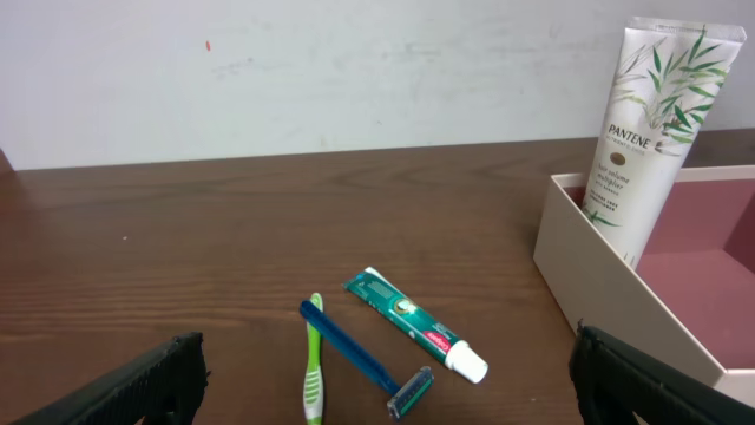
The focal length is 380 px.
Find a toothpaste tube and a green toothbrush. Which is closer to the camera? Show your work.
Toothpaste tube: at (371, 287), depth ≈ 32.8 cm
Green toothbrush: at (313, 381), depth ≈ 25.1 cm
Comparison: 25.1 < 32.8
Closer to the camera: green toothbrush
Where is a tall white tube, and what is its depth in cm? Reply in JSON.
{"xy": [677, 57], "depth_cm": 21.8}
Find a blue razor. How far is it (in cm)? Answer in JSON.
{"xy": [405, 394], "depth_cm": 24.5}
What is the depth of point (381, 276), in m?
0.341
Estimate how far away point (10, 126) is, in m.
0.567
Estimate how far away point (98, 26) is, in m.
0.500
